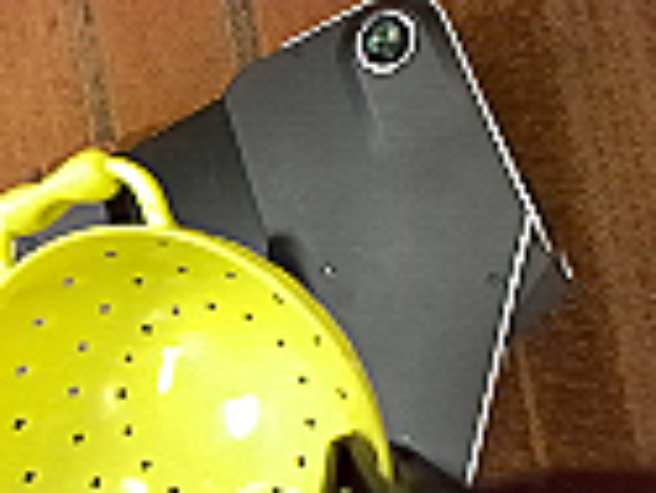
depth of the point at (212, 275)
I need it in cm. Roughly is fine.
14 cm.
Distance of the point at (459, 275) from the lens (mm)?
405 mm.
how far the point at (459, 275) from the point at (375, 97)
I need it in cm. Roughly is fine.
17 cm.
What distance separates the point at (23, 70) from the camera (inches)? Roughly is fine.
37 in.
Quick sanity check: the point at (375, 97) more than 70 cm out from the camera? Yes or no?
No.
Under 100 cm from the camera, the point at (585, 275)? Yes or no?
Yes.
